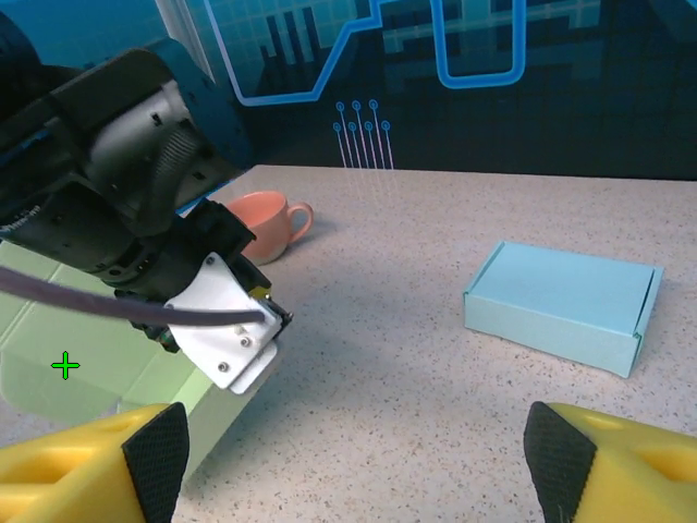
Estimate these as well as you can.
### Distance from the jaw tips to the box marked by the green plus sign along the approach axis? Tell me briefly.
Close to 19.3 cm.

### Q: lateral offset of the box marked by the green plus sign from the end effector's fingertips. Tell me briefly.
22.5 cm to the left, roughly.

